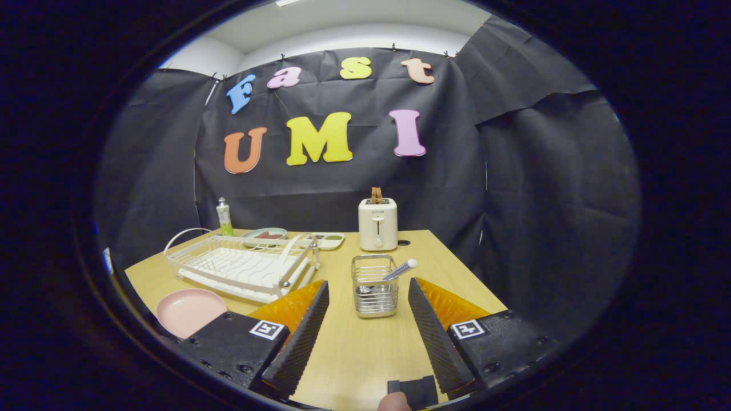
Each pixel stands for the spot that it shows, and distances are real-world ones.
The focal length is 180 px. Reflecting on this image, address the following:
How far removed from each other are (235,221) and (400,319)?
1.01 m

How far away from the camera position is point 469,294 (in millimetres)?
275

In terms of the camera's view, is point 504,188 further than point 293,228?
No

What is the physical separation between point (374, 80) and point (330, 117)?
0.35 m

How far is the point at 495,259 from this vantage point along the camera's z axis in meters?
0.72

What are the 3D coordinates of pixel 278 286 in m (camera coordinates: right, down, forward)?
(-0.148, 0.141, 0.245)

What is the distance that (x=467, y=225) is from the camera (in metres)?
0.85

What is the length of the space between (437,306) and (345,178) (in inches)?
30.46

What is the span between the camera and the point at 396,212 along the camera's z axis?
556mm

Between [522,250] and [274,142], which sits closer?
[522,250]

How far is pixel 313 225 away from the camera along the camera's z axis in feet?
2.77

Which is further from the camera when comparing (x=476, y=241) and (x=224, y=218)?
(x=476, y=241)

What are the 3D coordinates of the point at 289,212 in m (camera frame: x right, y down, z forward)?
(-0.391, 0.013, 0.831)

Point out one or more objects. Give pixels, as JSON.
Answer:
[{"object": "pale wooden table", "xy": [354, 354]}, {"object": "white wire dish rack", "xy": [242, 265]}, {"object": "metal wire basket", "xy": [374, 285]}]

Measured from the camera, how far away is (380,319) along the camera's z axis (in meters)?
0.24

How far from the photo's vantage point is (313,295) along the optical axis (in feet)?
0.38

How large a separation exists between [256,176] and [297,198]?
0.28m

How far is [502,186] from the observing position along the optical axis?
66.7 centimetres
